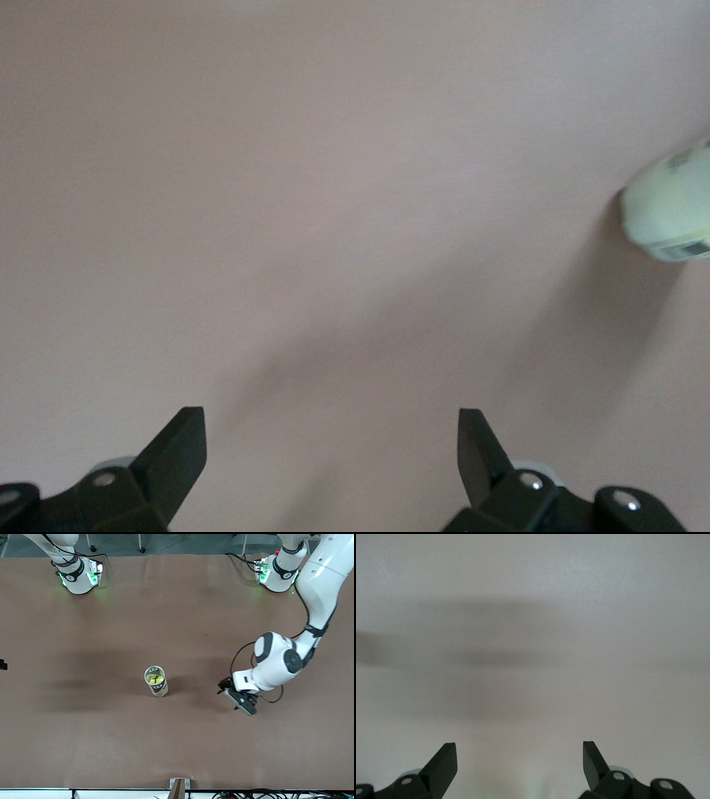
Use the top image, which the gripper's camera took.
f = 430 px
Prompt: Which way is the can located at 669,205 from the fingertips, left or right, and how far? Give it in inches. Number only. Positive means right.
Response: 8.4

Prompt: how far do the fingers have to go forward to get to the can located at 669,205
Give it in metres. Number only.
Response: 0.122

